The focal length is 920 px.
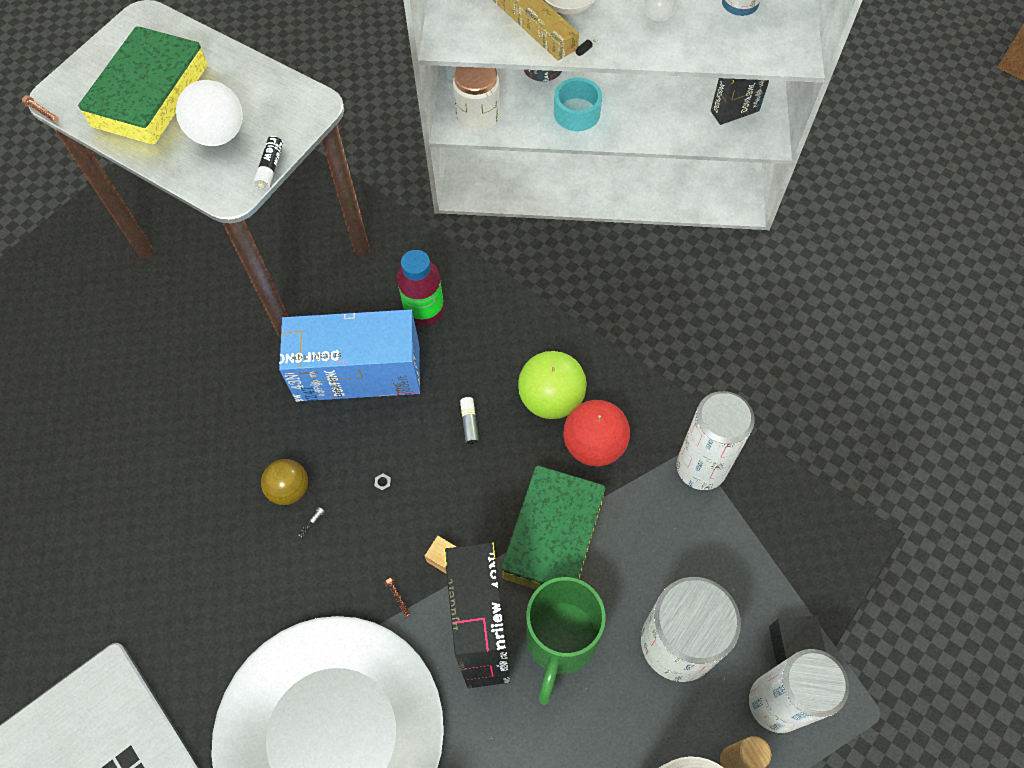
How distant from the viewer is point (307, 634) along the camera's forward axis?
87.7 centimetres

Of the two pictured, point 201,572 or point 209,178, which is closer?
point 209,178

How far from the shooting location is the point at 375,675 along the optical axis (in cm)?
87.0

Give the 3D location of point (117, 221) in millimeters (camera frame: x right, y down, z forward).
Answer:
(-439, -181, 1023)

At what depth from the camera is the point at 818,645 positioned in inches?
33.37

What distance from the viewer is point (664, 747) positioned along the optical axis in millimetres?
844

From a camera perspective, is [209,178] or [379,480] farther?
[379,480]

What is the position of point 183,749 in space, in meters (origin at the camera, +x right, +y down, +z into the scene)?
(-0.299, 0.333, 0.838)

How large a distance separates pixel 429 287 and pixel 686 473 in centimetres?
33.3

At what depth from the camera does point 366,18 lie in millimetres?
2231

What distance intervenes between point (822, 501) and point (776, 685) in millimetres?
246

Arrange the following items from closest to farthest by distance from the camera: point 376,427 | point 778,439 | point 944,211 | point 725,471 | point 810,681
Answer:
point 810,681 < point 725,471 < point 376,427 < point 778,439 < point 944,211

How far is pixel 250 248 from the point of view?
87.2 centimetres

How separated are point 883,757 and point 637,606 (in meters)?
0.847

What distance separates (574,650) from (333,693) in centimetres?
23.1

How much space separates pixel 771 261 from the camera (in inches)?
75.09

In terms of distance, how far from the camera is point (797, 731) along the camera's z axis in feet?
2.783

